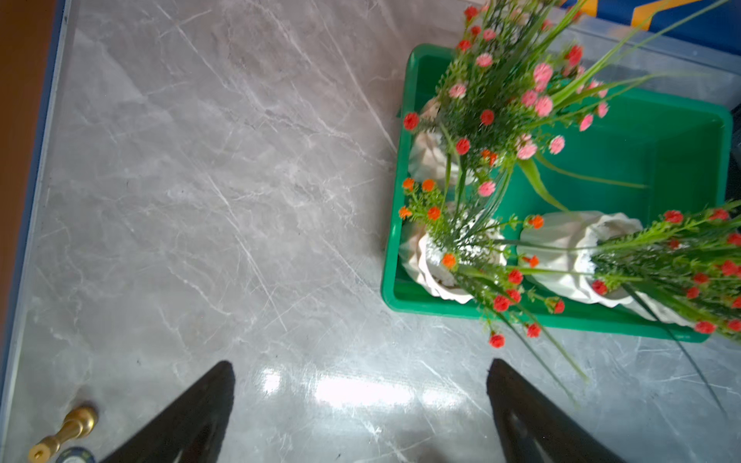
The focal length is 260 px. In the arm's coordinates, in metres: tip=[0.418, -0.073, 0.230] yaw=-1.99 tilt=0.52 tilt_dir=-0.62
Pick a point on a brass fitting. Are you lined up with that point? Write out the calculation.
Brass fitting: at (64, 432)
Spot straight below the gripper: (342, 280)
Offset right in the image: about -0.274 m
Offset up in the image: about -0.132 m
Image right, in the arm's axes = (cos(yaw), sin(yaw)) = (cos(-1.99), sin(-1.99)) = (-0.407, -0.913)
Image up, in the arm's axes = (-sin(yaw), cos(yaw)) = (0.913, -0.407)
Move = offset right * image right + offset up * image up = -0.274 * (-0.407, -0.913) + (-0.132) * (0.913, -0.407) = (-0.009, 0.304) m
Goal = tip + move = (0.418, -0.073) + (-0.009, 0.304) = (0.409, 0.231) m
Length of the move = sqrt((-0.009)^2 + 0.304^2) = 0.304 m
Lined up (within 0.02 m)? 0.304 >= 0.02, so no
